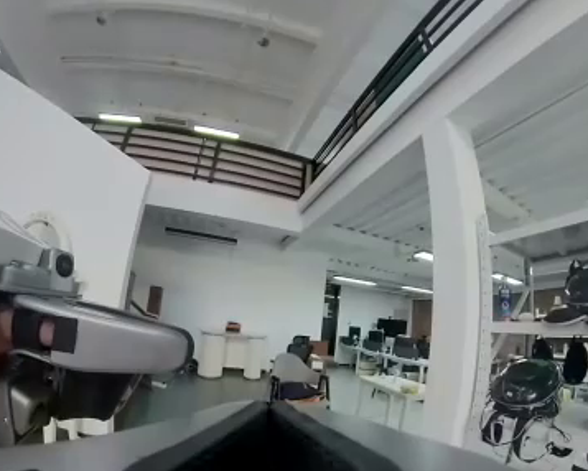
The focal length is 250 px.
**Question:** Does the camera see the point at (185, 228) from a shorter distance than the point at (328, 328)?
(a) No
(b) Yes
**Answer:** (b) Yes

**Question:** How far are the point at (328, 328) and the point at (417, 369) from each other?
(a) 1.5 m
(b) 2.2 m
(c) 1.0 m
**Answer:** (b) 2.2 m

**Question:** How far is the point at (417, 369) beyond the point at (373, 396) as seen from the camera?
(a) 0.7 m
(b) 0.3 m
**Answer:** (a) 0.7 m

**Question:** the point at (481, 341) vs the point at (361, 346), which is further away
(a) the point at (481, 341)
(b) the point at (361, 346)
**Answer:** (b) the point at (361, 346)

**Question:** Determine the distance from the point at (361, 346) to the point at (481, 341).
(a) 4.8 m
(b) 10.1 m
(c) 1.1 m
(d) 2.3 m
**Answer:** (a) 4.8 m

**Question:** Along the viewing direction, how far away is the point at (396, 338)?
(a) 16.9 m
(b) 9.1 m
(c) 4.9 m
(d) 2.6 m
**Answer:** (c) 4.9 m

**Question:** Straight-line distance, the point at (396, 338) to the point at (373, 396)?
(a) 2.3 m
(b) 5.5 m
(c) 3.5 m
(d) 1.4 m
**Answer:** (d) 1.4 m

